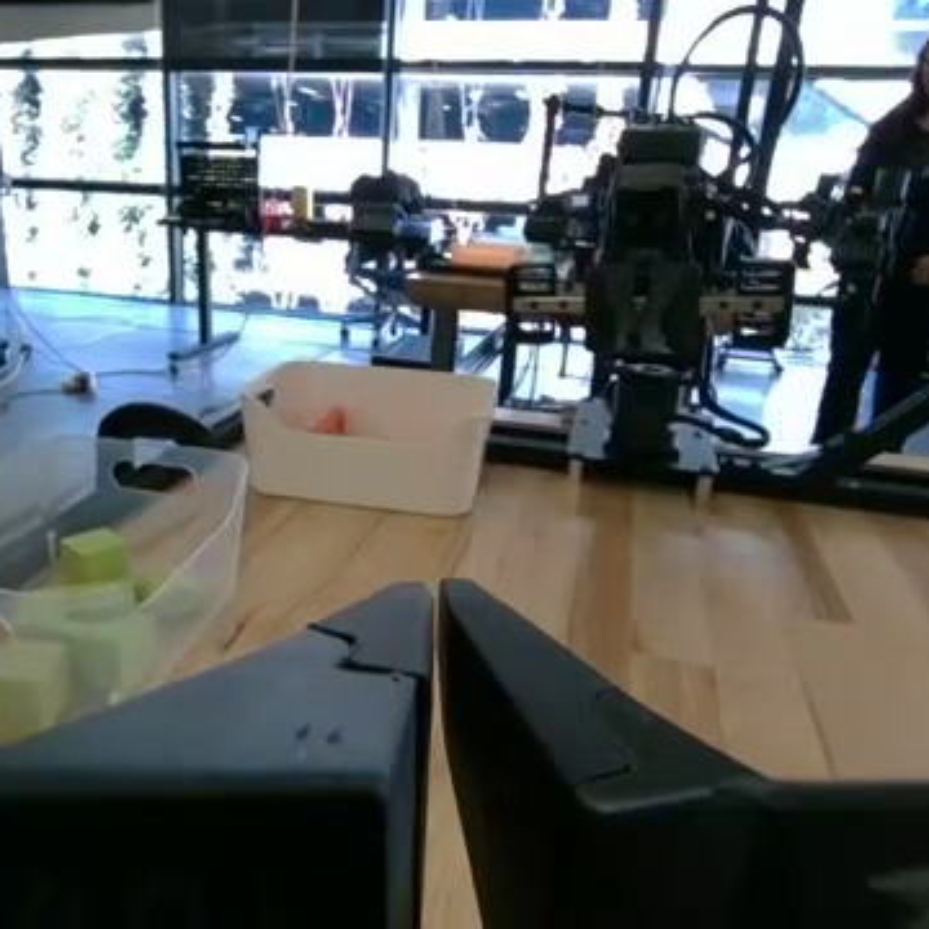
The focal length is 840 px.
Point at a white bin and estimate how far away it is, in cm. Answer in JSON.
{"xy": [403, 465], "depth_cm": 62.8}
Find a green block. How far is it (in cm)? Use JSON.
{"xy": [24, 682], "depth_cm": 35.7}
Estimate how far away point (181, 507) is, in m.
0.56
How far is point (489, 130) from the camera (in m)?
3.99
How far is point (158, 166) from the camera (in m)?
4.38
